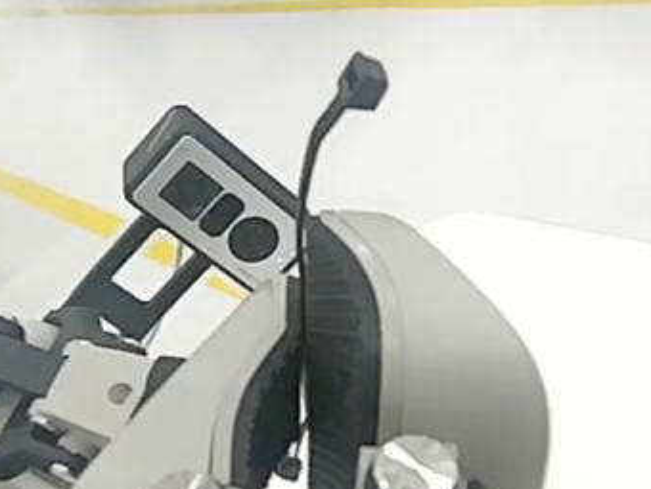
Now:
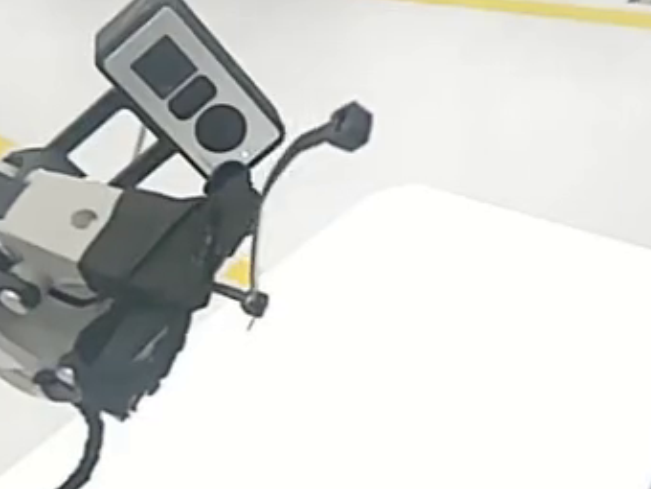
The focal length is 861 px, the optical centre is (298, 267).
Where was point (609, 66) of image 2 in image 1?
out of view
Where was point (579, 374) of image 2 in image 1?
out of view
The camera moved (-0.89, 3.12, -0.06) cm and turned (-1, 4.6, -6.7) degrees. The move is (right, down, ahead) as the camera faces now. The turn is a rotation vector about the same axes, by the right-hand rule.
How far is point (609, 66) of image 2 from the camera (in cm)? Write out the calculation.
In image 1: out of view, so can't triangulate
Depth by eye ≈ 234.3 cm
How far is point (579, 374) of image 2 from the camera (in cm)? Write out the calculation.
In image 1: out of view, so can't triangulate
Depth by eye ≈ 61.5 cm
